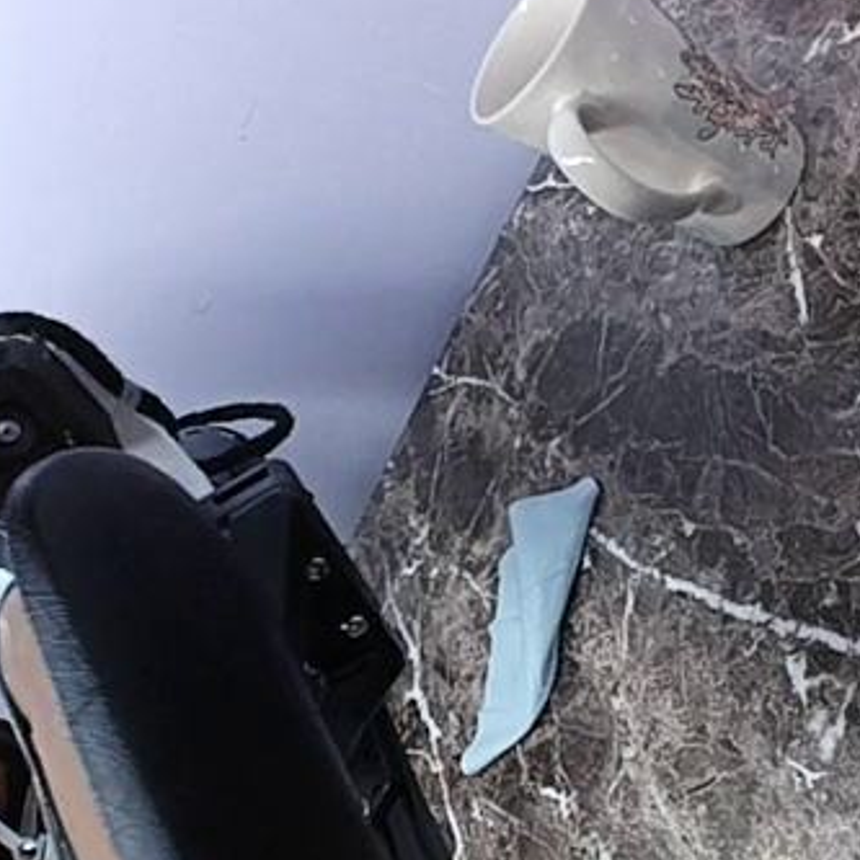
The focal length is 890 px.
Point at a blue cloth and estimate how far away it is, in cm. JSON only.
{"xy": [548, 522], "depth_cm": 45.8}
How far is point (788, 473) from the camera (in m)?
0.336
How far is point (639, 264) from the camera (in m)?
0.482
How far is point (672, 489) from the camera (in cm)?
39.6
